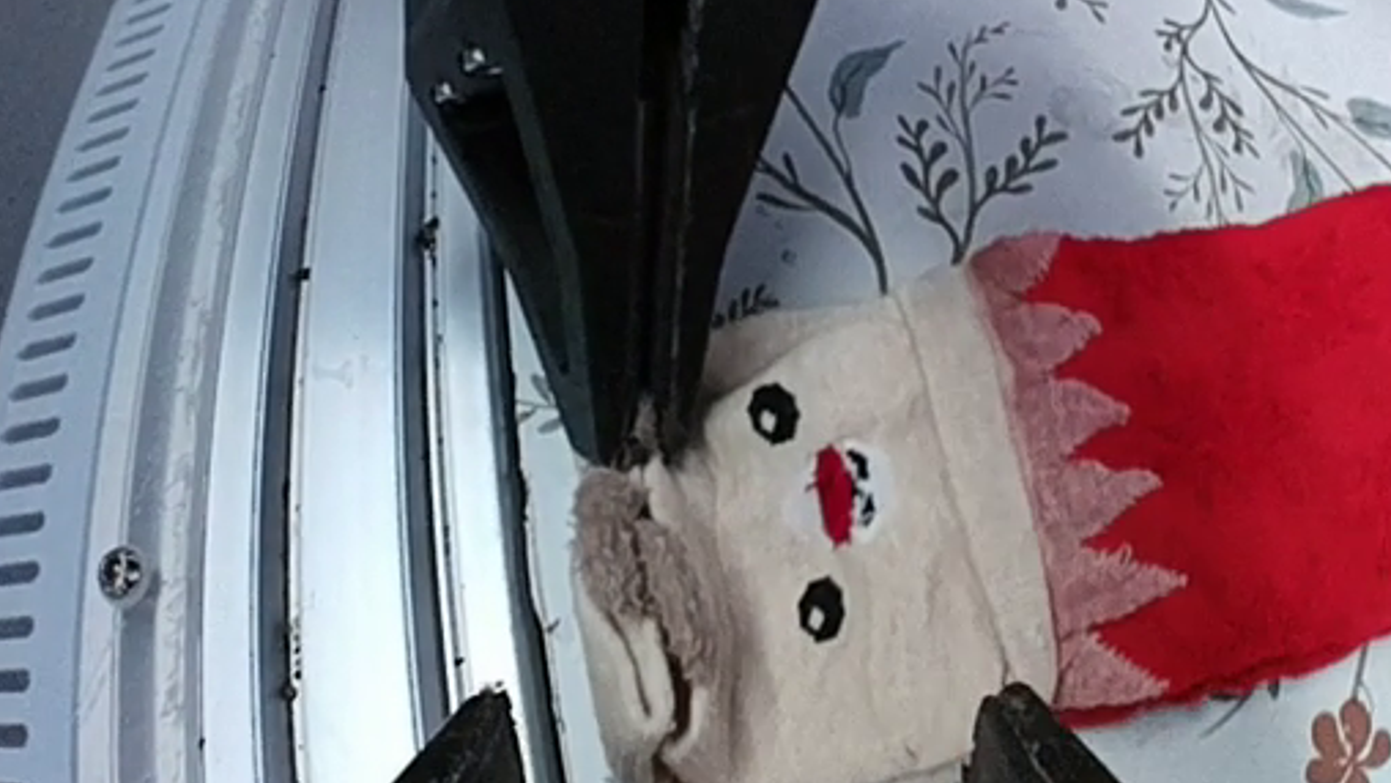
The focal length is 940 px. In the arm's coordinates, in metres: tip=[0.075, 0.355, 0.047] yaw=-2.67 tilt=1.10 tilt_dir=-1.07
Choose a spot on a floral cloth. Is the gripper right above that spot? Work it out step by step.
Floral cloth: pixel (1055, 56)
Going straight down, the gripper lands at: (761, 763)
Offset right in the picture: about 0.072 m
Offset up in the picture: about 0.147 m
Picture right, in the arm's axes = (cos(yaw), sin(yaw)) = (cos(-2.67), sin(-2.67)) = (-0.891, -0.454)
Picture up, in the arm's axes = (-sin(yaw), cos(yaw)) = (0.454, -0.891)
Move = offset right * picture right + offset up * picture up = 0.072 * (-0.891, -0.454) + 0.147 * (0.454, -0.891) = (0.003, -0.164) m
New position = tip + move = (0.075, 0.355) + (0.003, -0.164) = (0.078, 0.191) m
Distance to move = sqrt(0.003^2 + (-0.164)^2) = 0.164 m
Lined up (within 0.02 m)? 0.164 >= 0.02, so no
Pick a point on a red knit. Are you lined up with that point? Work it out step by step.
Red knit: pixel (1362, 379)
Going straight down, the gripper lands at: (761, 763)
Offset right in the picture: about 0.106 m
Offset up in the picture: about 0.050 m
Picture right, in the arm's axes = (cos(yaw), sin(yaw)) = (cos(-2.67), sin(-2.67)) = (-0.891, -0.454)
Picture up, in the arm's axes = (-sin(yaw), cos(yaw)) = (0.454, -0.891)
Move = offset right * picture right + offset up * picture up = 0.106 * (-0.891, -0.454) + 0.050 * (0.454, -0.891) = (-0.072, -0.093) m
New position = tip + move = (0.075, 0.355) + (-0.072, -0.093) = (0.003, 0.262) m
Distance to move = sqrt((-0.072)^2 + (-0.093)^2) = 0.118 m
Lined up (within 0.02 m)? 0.118 >= 0.02, so no
